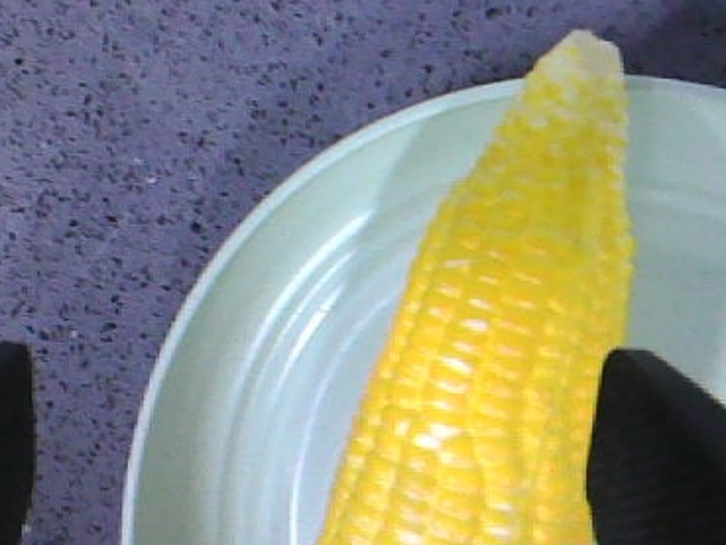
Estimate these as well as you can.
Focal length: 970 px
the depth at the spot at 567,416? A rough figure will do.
The distance from the camera to the spot at 567,416 is 14 centimeters.
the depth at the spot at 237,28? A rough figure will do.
The distance from the camera to the spot at 237,28 is 23 centimeters.
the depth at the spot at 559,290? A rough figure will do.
The distance from the camera to the spot at 559,290 is 14 centimeters.
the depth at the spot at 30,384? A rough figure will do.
The distance from the camera to the spot at 30,384 is 12 centimeters.
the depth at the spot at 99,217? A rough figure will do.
The distance from the camera to the spot at 99,217 is 25 centimeters.
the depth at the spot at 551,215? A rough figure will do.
The distance from the camera to the spot at 551,215 is 15 centimeters.
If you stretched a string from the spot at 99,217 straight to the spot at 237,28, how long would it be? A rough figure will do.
The real-world distance between the spot at 99,217 and the spot at 237,28 is approximately 6 centimeters.
